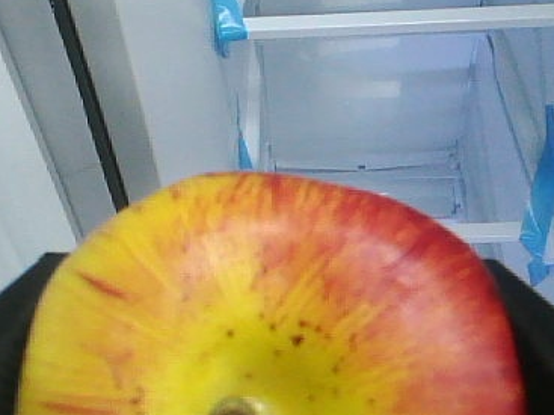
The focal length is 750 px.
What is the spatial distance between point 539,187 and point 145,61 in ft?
1.43

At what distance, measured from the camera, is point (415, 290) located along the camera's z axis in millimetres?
86

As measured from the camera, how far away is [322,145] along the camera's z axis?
984 millimetres

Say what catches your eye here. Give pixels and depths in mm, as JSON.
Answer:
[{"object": "apple", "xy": [278, 331], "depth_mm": 85}]

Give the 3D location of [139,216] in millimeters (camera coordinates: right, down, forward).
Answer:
(-17, 1, 93)

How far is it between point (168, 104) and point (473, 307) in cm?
28.9

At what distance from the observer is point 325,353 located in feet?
0.28

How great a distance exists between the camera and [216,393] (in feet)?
0.27

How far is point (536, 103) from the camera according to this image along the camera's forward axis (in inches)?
26.95

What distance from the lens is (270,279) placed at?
8.6 centimetres

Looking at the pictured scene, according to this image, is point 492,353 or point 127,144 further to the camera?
point 127,144

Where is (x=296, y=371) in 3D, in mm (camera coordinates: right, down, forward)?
(2, 18, 84)

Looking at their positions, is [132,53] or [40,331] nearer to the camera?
[40,331]

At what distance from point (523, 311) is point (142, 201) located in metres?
0.05

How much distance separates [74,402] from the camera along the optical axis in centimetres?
8.2

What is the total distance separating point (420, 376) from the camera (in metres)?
0.08

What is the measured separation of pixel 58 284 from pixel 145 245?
13 mm

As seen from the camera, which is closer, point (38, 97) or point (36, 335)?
point (36, 335)
